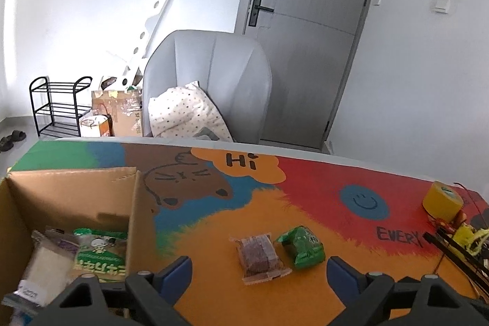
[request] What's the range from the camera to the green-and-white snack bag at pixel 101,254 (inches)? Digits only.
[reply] 7.1
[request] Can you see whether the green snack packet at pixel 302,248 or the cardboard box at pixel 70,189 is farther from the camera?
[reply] green snack packet
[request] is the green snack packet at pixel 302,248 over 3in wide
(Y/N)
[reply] N
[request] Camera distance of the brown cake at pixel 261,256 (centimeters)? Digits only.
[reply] 26.2
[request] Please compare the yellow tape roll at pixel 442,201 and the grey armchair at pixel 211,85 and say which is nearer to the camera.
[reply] yellow tape roll
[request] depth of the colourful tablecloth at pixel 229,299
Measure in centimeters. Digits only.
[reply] 24.3
